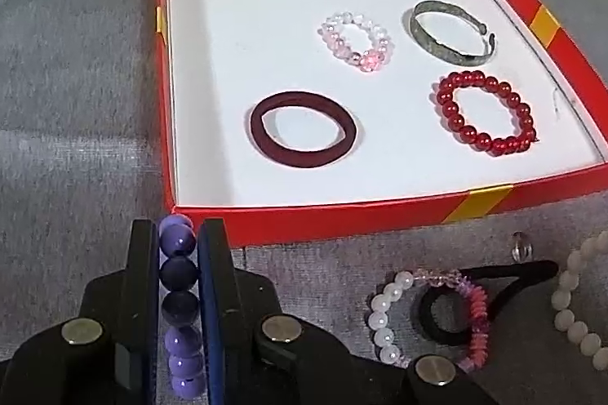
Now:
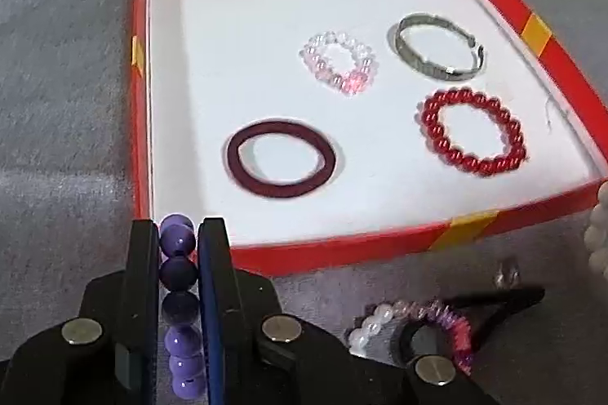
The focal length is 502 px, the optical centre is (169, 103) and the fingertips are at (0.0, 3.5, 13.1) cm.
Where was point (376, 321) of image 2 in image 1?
[397, 287]
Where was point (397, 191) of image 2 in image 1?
[415, 164]
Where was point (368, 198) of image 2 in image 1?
[387, 169]
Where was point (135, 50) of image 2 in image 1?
[159, 20]
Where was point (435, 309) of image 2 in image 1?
[453, 277]
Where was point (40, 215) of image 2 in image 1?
[60, 179]
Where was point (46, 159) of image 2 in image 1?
[67, 124]
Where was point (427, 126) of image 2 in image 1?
[442, 105]
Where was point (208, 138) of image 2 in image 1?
[231, 107]
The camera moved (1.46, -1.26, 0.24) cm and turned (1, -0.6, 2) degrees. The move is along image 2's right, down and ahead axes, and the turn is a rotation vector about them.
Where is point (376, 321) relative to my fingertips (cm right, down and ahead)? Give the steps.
Same point in image 1: (397, 287)
Lens distortion: too large to triangulate
Estimated depth ≈ 17.4 cm
Right of the camera ≈ 8.3 cm
Down from the camera ≈ 8.7 cm
Offset = (right, down, depth) - fingertips = (8.3, 8.7, 17.4) - (0.0, 3.5, 13.1) = (8.3, 5.2, 4.3) cm
If I closed now, would that point be between the fingertips? no
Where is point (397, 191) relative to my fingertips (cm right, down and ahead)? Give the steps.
Same point in image 1: (415, 164)
Lens distortion: too large to triangulate
Estimated depth ≈ 22.1 cm
Right of the camera ≈ 11.0 cm
Down from the camera ≈ 4.2 cm
Offset = (right, down, depth) - fingertips = (11.0, 4.2, 22.1) - (0.0, 3.5, 13.1) = (11.0, 0.7, 9.0) cm
If I closed now, would that point be between the fingertips? no
